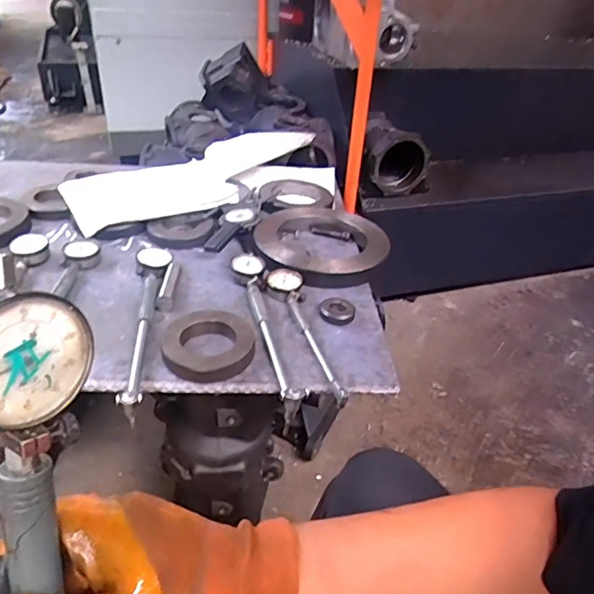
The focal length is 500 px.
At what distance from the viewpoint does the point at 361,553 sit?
28.7 centimetres

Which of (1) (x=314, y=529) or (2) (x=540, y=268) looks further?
(2) (x=540, y=268)

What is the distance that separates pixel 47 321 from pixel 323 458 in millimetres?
967

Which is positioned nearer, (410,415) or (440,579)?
(440,579)

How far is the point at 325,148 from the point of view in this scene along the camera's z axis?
4.402ft

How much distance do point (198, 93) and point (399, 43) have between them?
946 millimetres

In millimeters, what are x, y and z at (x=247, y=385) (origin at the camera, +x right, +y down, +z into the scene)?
(-61, 110, 621)

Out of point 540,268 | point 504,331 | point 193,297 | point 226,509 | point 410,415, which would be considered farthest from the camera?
point 540,268

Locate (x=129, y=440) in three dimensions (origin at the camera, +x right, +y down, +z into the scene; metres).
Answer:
(-0.354, 0.304, 1.069)

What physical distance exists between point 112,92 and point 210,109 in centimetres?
66.1

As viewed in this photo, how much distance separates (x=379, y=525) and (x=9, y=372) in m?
0.222

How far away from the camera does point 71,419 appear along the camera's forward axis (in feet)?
0.729

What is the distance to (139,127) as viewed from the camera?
2.097 metres

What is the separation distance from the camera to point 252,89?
1489 millimetres

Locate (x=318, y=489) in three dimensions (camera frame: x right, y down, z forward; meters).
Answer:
(0.045, 0.401, 1.051)

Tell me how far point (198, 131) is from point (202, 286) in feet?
2.545

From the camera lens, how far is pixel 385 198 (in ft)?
4.687

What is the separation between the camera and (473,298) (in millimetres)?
1654

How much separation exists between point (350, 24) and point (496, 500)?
1.241 m

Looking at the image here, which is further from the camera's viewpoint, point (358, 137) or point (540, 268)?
point (540, 268)

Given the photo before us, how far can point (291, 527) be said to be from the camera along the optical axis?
292 mm

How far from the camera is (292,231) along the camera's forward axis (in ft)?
3.221

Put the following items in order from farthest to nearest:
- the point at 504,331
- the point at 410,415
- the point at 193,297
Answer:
the point at 504,331
the point at 410,415
the point at 193,297
